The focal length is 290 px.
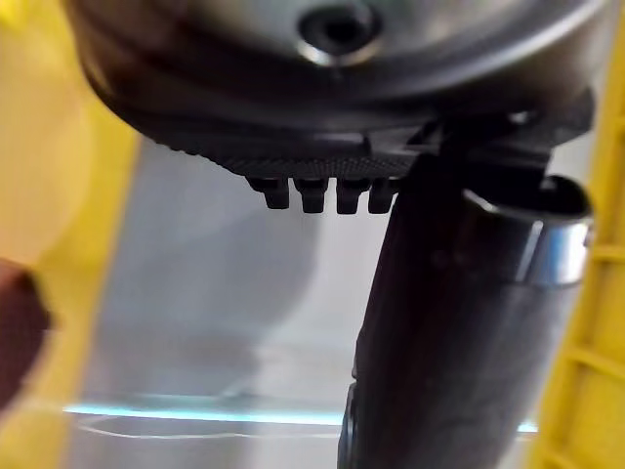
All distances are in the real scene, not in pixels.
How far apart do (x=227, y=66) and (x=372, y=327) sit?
5.6 centimetres

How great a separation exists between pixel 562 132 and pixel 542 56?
0.052 ft

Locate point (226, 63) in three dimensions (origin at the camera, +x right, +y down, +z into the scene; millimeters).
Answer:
(-14, -27, 42)

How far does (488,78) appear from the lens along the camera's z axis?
4.4 cm

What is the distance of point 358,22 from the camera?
4.0cm

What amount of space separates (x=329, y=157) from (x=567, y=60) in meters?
0.042

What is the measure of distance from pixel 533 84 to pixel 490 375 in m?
0.049

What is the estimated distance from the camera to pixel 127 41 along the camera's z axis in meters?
0.042

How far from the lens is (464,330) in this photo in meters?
0.050

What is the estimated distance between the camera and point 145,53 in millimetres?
42

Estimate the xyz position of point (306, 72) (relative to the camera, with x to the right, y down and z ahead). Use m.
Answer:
(-0.003, -0.026, 0.043)

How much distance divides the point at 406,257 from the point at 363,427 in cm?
4.3

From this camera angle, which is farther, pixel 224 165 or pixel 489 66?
pixel 224 165

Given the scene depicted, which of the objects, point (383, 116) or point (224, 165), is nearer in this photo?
point (383, 116)

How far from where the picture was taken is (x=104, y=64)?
0.149 ft

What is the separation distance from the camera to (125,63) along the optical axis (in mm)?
44

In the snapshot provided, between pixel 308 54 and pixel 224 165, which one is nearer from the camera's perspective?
pixel 308 54

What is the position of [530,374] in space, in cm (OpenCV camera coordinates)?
(3.6, 2.2, 5.2)

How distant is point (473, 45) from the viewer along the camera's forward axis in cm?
4.1

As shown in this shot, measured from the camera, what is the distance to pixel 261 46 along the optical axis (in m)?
0.041

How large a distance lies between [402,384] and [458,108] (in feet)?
0.169
